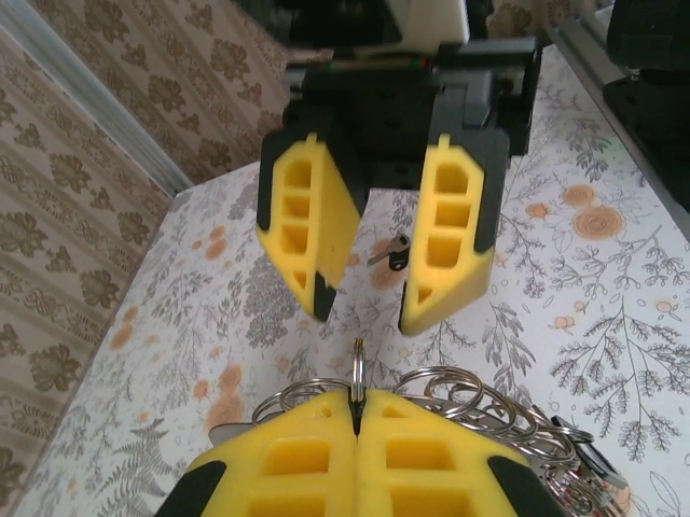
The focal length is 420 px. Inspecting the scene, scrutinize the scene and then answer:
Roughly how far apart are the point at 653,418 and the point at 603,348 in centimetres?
5.5

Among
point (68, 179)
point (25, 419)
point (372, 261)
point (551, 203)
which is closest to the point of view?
point (551, 203)

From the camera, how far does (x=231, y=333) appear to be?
1.633 feet

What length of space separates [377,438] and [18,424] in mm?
648

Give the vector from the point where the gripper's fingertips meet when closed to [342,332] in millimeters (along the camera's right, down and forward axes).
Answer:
(-8, 40, 331)

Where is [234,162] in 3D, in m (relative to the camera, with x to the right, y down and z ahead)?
(-0.231, -0.196, 0.847)

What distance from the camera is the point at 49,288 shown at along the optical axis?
23.80 inches

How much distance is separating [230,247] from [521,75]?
536 millimetres

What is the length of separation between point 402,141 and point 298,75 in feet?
0.161

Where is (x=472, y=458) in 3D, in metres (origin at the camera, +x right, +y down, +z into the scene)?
(0.019, 0.031, 0.064)

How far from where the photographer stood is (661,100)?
37.5 cm

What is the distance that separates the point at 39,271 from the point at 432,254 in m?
0.658

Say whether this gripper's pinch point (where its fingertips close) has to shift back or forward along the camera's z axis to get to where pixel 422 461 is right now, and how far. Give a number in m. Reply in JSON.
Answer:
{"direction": "back", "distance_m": 0.020}

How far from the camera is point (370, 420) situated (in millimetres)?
76

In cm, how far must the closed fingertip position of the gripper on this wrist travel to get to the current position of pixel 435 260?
6.6

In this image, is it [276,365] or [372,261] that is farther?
[372,261]

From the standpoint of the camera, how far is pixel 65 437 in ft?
1.675

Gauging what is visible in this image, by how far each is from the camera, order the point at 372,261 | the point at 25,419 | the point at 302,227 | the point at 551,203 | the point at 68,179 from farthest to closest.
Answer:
the point at 68,179, the point at 25,419, the point at 372,261, the point at 551,203, the point at 302,227

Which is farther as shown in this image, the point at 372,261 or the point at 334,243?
the point at 372,261

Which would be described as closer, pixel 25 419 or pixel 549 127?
pixel 549 127

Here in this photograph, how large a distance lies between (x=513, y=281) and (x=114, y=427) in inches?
18.42

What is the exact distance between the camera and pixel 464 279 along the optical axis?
13.3 cm

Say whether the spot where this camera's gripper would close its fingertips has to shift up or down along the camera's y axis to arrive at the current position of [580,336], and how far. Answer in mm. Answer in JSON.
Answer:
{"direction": "down", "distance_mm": 25}

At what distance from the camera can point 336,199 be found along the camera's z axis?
16.6 centimetres

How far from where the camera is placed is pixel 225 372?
18.13 inches

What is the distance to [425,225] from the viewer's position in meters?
0.136

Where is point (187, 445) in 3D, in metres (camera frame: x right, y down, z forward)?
(-0.163, 0.188, 0.419)
